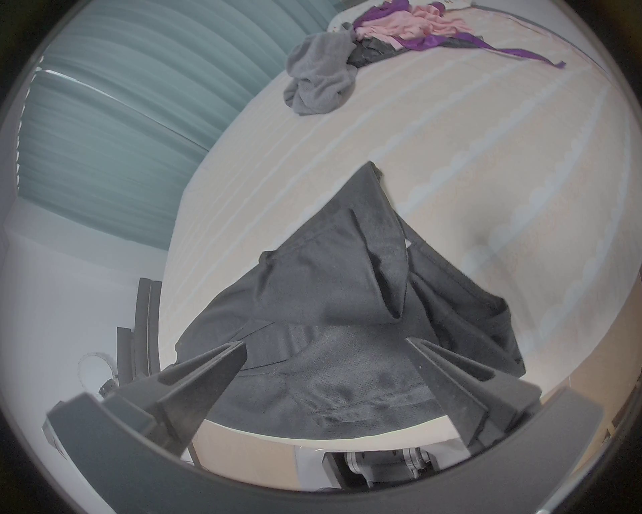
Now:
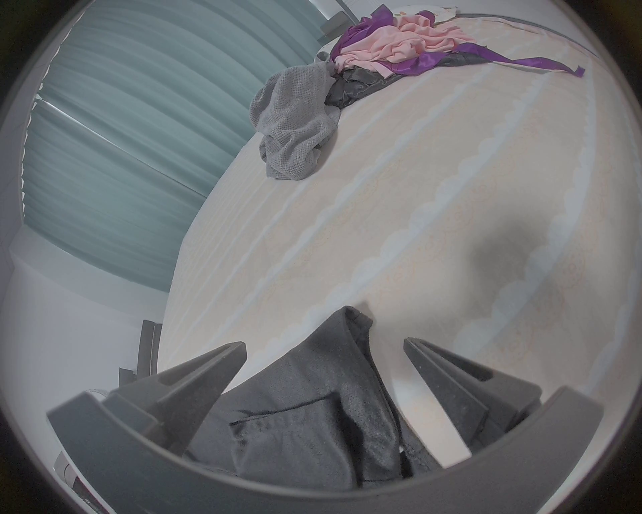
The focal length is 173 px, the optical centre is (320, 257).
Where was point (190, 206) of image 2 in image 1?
[191, 161]
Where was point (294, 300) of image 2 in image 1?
[324, 178]
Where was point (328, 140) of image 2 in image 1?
[348, 89]
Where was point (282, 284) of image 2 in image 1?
[314, 173]
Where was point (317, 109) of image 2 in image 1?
[341, 66]
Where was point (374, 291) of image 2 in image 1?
[382, 161]
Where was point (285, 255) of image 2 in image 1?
[315, 157]
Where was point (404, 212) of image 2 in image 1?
[400, 124]
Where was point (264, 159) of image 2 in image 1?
[288, 100]
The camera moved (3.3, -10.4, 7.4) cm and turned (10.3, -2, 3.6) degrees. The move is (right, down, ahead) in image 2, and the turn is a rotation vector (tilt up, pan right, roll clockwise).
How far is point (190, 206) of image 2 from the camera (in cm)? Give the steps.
In image 1: (191, 161)
Lens distortion: too large to triangulate
Depth by eye ≈ 135.9 cm
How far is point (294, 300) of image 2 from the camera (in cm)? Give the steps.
In image 1: (324, 178)
Lens distortion: small
Without the rotation = (324, 178) rotated by (-10.3, 2, -3.6) degrees = (326, 213)
Disparity in y = 213 - 300 = -87 px
Pixels from centre = 213 - 257 = -44 px
Depth = (focal length · move down - pixels from centre · move ahead) / disparity = (173 · (-10.4) - (-44) · 7.4) / (-87) = (-1799.2 - (-325.6)) / (-87) = -1473.6 / (-87) = 16.9 cm
